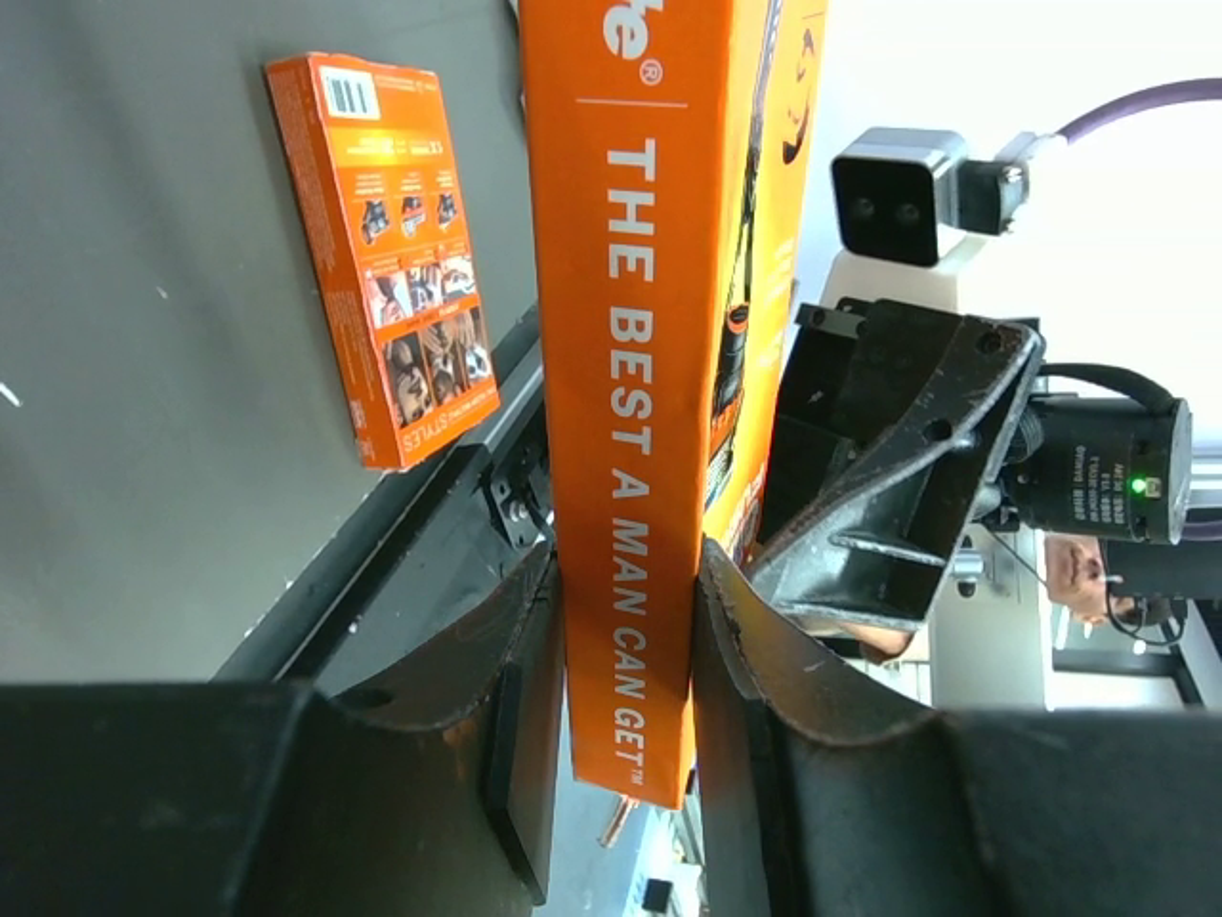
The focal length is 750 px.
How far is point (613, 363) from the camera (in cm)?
10.3
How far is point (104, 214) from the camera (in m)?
0.23
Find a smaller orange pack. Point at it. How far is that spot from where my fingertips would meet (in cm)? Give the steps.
Where the fingertips would meet: at (625, 556), depth ≈ 14.9 cm
Smaller orange pack: at (382, 258), depth ≈ 32.8 cm
Ahead = object depth − fingertip depth = 32.8 − 14.9 = 17.9 cm
Right of the fingertips ≈ -10.6 cm
Down from the fingertips ≈ -10.8 cm
Total distance = √(ahead² + right² + down²) = √(17.9² + (-10.6)² + (-10.8)²) = 23.4 cm
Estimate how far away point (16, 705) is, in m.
0.03
